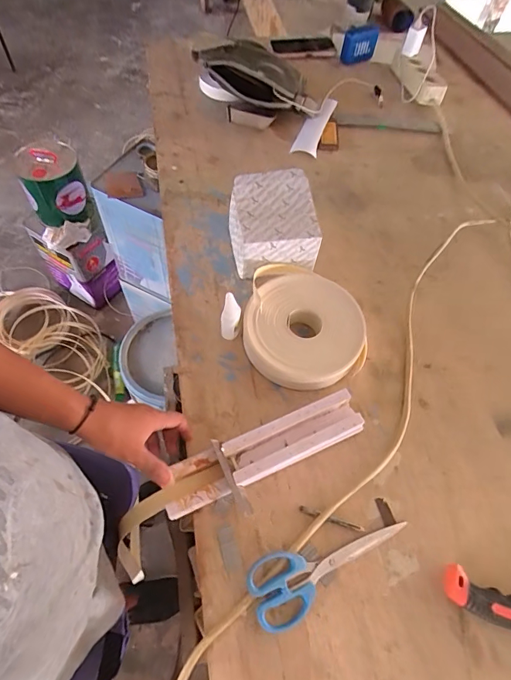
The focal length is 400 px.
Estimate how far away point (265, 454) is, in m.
0.497
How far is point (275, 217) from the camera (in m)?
0.617
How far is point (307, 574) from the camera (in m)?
0.460
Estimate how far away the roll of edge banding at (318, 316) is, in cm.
61.3
